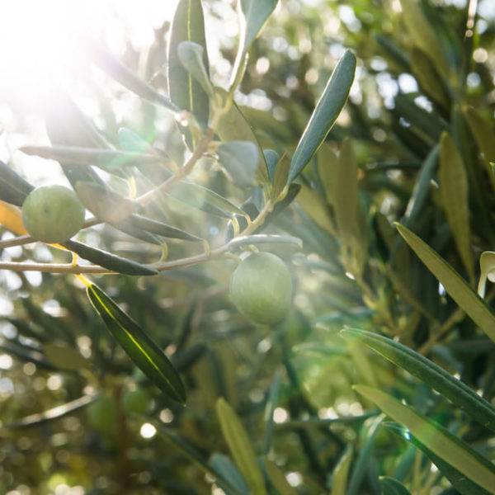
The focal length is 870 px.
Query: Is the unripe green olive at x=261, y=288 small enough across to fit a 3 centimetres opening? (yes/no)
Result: Yes
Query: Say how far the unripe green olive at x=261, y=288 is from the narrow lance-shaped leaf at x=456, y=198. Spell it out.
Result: Twelve centimetres
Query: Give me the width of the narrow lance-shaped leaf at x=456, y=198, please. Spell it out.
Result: One centimetre
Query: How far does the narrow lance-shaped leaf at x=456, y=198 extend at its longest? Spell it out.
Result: Six centimetres
